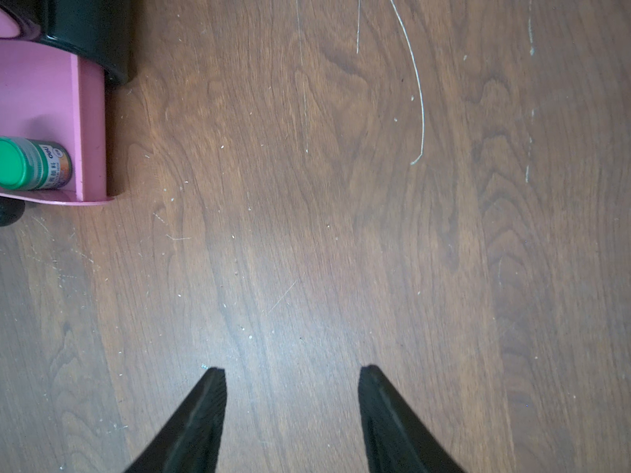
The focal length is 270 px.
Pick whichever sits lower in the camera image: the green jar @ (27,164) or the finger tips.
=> The finger tips.
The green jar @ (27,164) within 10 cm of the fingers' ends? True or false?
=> False.
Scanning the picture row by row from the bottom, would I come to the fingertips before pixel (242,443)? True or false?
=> False.
